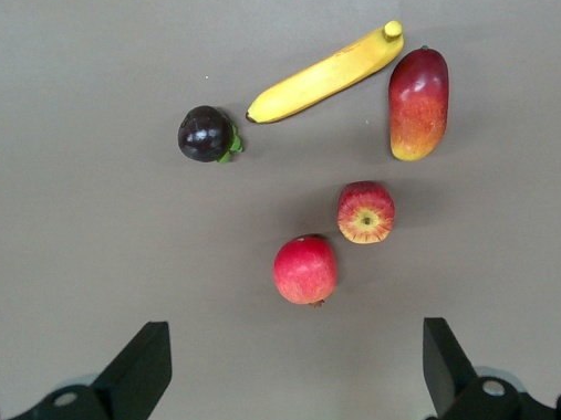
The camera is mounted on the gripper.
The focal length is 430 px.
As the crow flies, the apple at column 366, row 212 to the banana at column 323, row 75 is 153 mm.
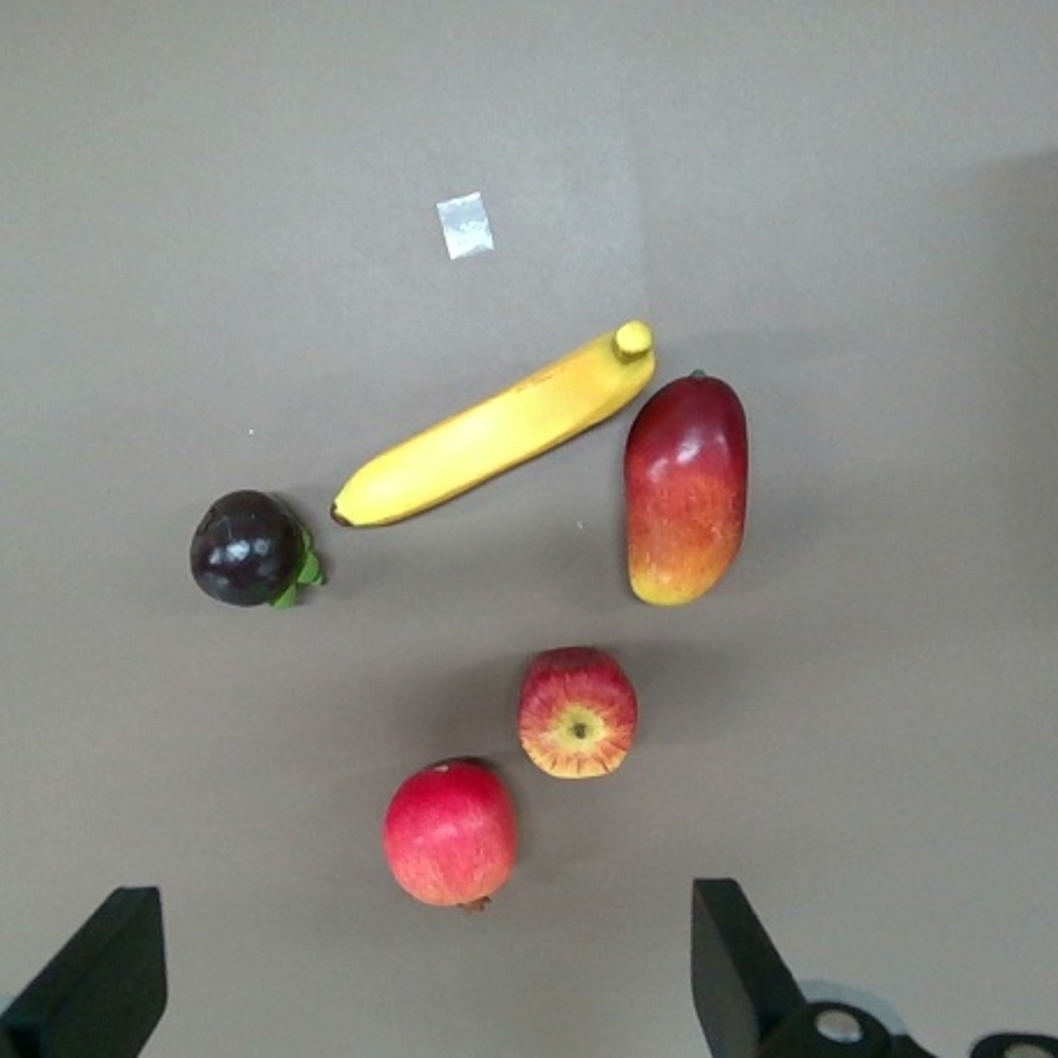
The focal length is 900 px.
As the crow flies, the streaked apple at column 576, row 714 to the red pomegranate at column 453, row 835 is 95 mm.
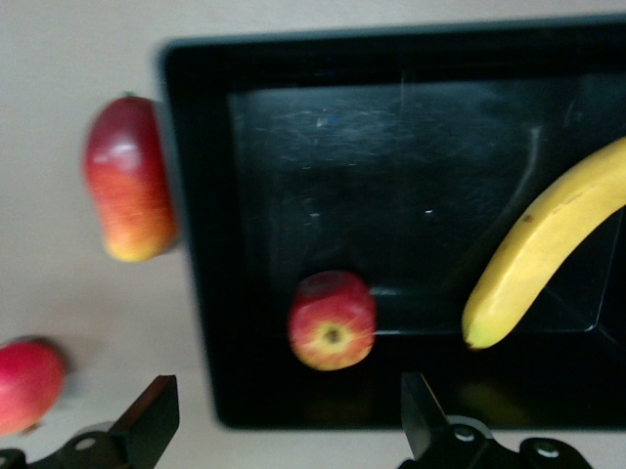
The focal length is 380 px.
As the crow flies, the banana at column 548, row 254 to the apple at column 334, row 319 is 160 mm.
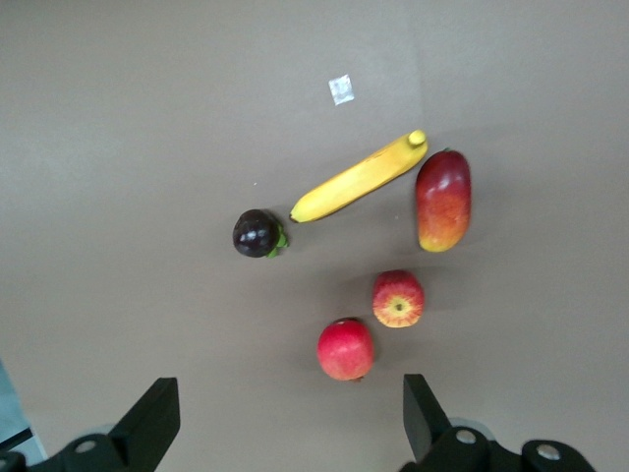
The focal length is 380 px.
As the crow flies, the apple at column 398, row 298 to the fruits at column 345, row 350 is 98 mm.
